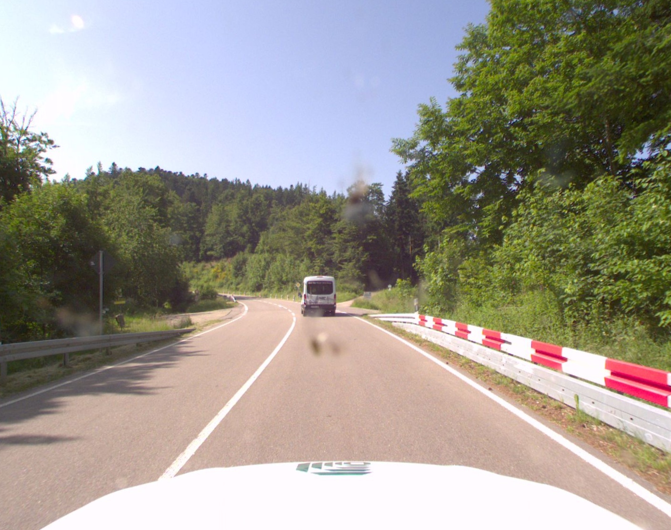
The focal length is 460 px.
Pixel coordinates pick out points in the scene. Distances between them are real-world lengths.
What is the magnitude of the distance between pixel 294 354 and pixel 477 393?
17.4 ft

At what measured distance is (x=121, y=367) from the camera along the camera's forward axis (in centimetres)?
995

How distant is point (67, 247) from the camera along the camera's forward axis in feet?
77.2

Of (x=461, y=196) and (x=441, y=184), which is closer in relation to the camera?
(x=441, y=184)

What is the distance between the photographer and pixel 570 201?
12.1 meters

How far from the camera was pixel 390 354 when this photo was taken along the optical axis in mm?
10778

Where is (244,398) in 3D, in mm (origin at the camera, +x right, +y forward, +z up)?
(-1373, 6715, -1966)

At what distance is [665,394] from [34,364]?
13.1 meters

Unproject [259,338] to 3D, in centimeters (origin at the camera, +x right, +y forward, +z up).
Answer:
(-256, 1521, -245)

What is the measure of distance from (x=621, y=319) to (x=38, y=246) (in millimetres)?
24610

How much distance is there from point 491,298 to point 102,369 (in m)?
10.1

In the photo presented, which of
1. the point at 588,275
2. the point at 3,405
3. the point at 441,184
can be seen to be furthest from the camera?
the point at 441,184

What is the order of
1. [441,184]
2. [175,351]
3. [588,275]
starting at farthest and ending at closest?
[441,184], [175,351], [588,275]

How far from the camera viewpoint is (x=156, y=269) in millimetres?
52270

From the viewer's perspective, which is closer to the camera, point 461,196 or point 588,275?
point 588,275

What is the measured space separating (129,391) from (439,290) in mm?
13939

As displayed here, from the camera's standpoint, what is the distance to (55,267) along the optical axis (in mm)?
23061

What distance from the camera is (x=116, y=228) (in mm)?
56006

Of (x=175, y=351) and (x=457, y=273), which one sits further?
(x=457, y=273)

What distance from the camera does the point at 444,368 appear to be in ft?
28.7

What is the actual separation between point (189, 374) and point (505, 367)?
5.78 m

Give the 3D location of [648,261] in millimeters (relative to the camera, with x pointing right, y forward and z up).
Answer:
(5192, 7727, 36)

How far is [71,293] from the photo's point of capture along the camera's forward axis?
77.5ft
